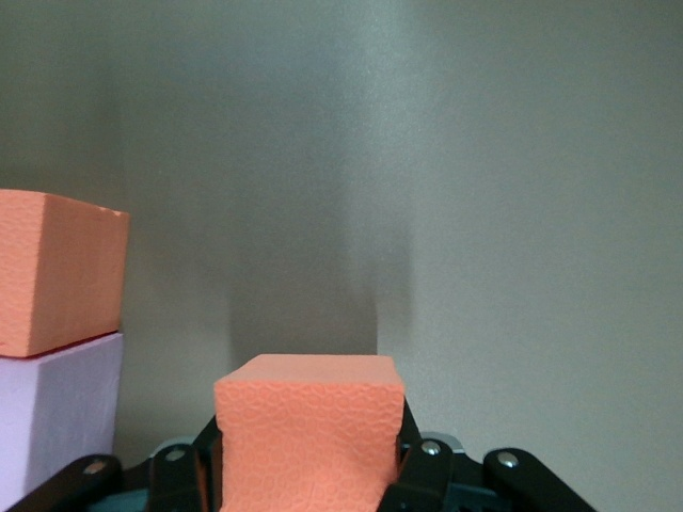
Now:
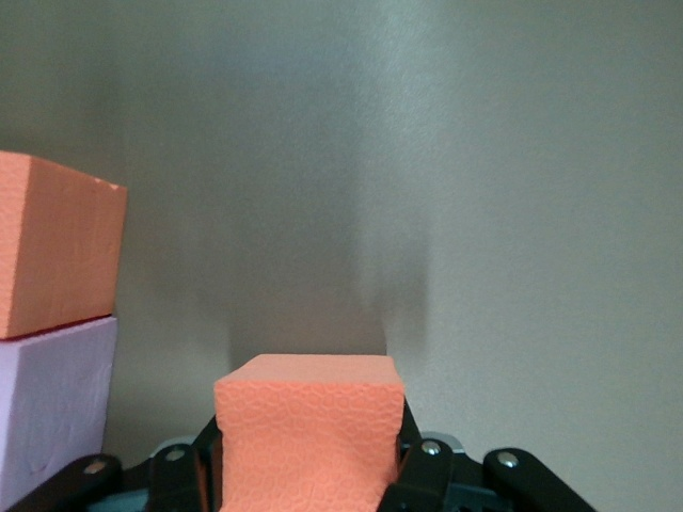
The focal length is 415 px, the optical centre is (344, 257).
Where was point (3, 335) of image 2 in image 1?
[24, 354]
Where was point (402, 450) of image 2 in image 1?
on the gripper
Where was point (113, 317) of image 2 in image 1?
[119, 333]
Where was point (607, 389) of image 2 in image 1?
[578, 386]
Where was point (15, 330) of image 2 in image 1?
[34, 349]
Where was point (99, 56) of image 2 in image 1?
[101, 92]
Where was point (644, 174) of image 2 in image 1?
[605, 186]
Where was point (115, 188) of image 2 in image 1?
[119, 214]
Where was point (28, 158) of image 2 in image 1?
[42, 195]
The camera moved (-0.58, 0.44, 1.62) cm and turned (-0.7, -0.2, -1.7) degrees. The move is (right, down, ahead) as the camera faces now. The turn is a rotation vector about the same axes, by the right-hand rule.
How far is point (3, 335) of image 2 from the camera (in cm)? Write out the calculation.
Match in image 1: (24, 354)
Lens distortion: small
Without the rotation = (24, 354) rotated by (0.7, 0.2, 1.7) degrees = (24, 339)
Parallax in x = 24 - 3 = 21 px
Pixels from centre = 24 - 344 = -320 px
Depth = (focal length * move right - pixels from centre * move ahead) / parallax = (415 * (-0.58) - (-320) * 1.62) / 21 = (-240.7 - (-518.4)) / 21 = 277.7 / 21 = 13.2 cm
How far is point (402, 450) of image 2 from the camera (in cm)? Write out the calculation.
Match in image 1: it moves with the camera, so can't triangulate
Estimated depth ~ 12.2 cm
